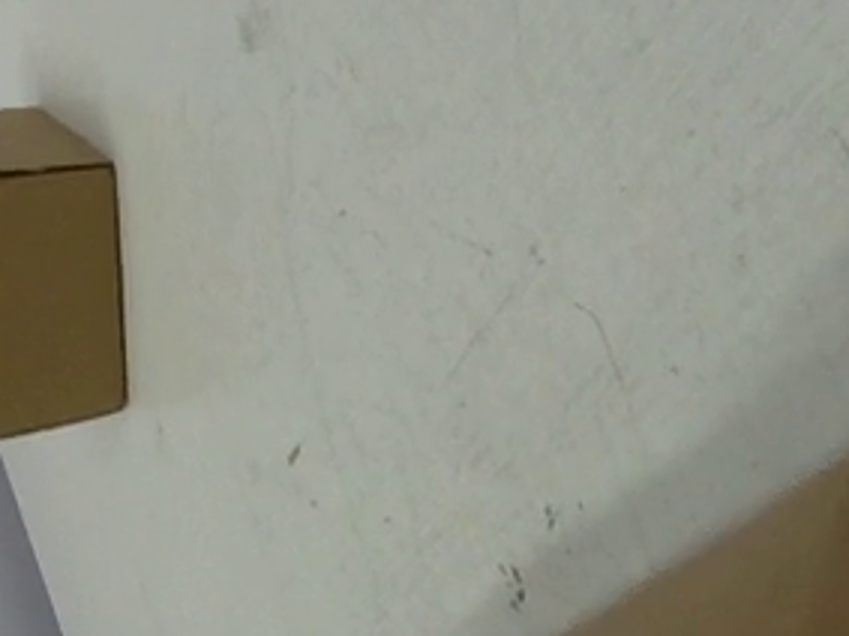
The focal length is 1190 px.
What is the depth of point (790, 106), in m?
0.17
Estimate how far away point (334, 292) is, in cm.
31.7
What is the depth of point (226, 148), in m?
0.36
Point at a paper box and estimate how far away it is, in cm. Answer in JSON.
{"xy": [16, 193], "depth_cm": 44.8}
